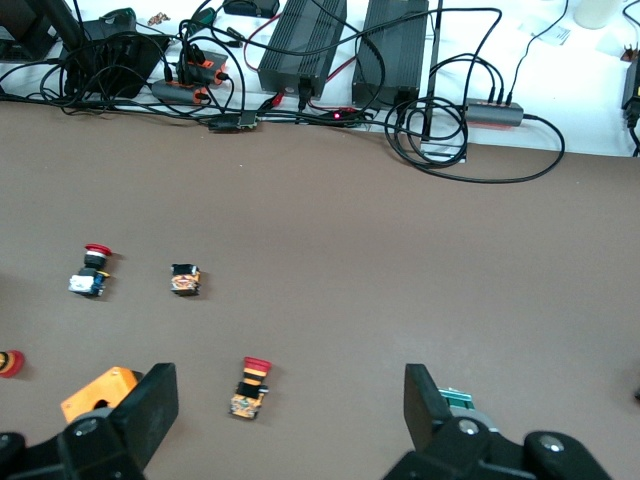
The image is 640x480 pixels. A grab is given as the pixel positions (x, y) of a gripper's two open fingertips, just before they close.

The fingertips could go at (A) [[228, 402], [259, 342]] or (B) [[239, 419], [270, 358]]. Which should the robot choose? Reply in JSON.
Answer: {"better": "B", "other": "slips"}

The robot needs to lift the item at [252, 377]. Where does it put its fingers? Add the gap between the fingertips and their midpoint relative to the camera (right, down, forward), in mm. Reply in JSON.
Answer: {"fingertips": [[234, 382], [275, 394]], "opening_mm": 59, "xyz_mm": [-91, 194, 522]}

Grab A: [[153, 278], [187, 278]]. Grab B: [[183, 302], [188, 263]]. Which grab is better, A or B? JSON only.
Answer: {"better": "B", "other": "finger_hits_object"}

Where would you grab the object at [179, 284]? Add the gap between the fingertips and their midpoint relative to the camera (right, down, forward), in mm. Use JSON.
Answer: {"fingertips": [[188, 259], [188, 306]], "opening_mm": 78, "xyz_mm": [-206, 58, 594]}

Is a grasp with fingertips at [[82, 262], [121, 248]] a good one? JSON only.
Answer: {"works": true}

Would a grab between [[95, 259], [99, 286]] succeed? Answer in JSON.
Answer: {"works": false, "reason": "too_narrow"}

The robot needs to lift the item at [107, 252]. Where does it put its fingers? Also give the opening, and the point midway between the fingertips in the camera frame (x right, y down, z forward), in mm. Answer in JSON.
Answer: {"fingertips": [[76, 267], [117, 285]], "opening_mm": 81, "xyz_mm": [-358, 51, 609]}

